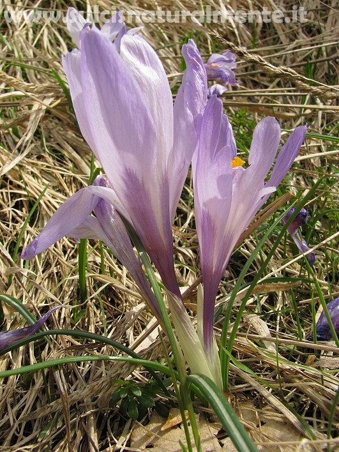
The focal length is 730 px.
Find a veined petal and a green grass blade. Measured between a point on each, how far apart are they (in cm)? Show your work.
Veined petal: at (187, 120), depth: about 21.8 cm
Green grass blade: at (26, 223), depth: about 32.6 cm
Gap in the image plane: about 7.6 cm
Depth gap = 32.6 - 21.8 = 10.8 cm
Straight-line distance = sqrt(gap in the image plane^2 + depth gap^2) = sqrt(7.6^2 + 10.8^2) = 13.2 cm
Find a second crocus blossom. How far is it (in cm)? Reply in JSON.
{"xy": [136, 128], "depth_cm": 20.9}
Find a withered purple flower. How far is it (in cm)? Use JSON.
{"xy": [296, 232], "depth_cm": 29.2}
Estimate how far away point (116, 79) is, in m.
0.20
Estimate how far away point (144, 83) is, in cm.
21.3
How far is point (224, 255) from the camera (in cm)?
23.2
